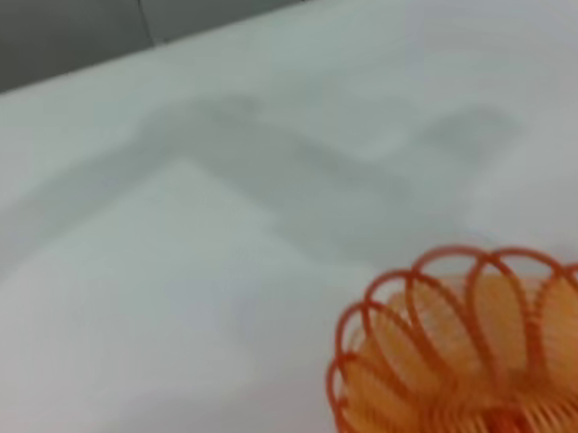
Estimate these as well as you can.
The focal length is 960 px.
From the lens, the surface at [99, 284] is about 52.6 cm away.
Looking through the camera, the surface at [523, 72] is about 64.4 cm away.
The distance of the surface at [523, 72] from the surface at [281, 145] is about 16.8 cm.
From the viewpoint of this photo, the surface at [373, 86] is 66.2 cm away.
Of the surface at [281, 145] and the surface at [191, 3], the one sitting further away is the surface at [191, 3].
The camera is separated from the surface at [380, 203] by 54.9 cm.
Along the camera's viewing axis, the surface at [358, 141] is 60.7 cm out.
